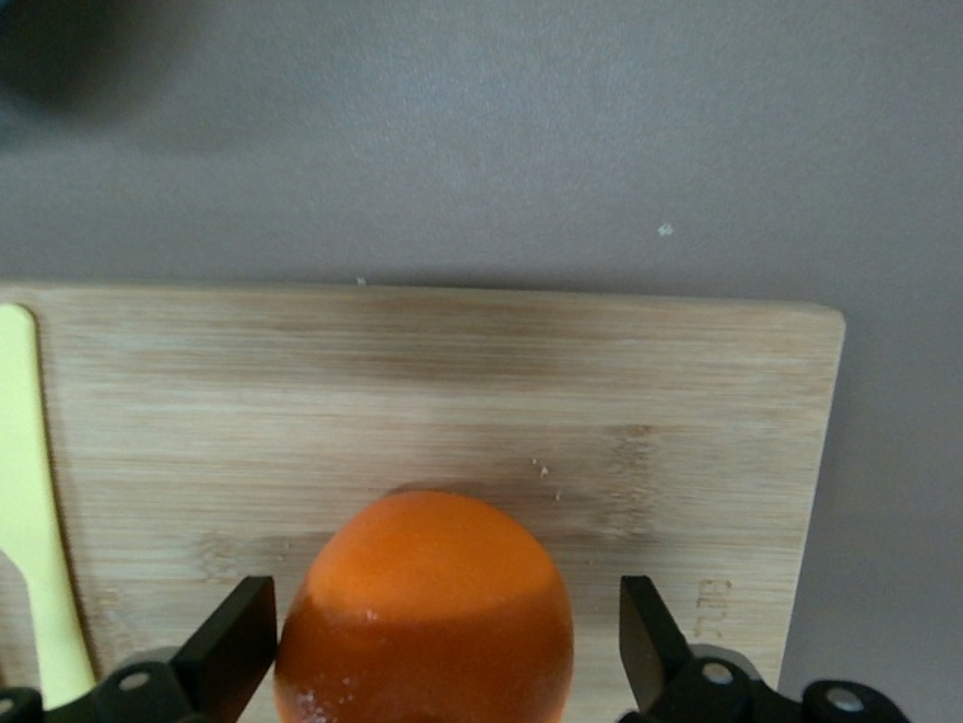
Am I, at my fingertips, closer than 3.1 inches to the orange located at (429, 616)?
yes

